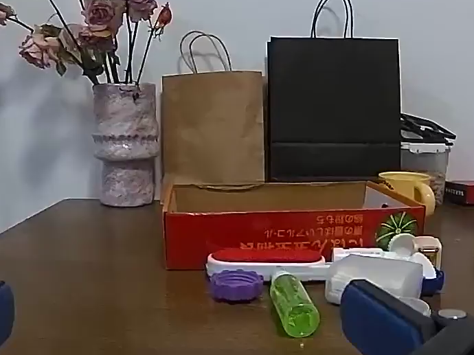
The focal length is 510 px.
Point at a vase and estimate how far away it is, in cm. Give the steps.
Position in the image: (126, 138)
Edges: (94, 145), (158, 144)
Apparent span = sqrt((158 - 94)^2 + (145 - 144)^2) = 64 px
True span ≈ 12.4 cm
Depth = focal length * true span / apparent span = 510 * 12.4 / 64 = 98.8 cm
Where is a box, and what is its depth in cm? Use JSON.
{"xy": [206, 219], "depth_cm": 58.6}
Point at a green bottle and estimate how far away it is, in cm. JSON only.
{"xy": [297, 315], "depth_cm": 41.2}
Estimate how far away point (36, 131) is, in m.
1.124
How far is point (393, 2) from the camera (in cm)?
98.5
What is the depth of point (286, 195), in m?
0.808
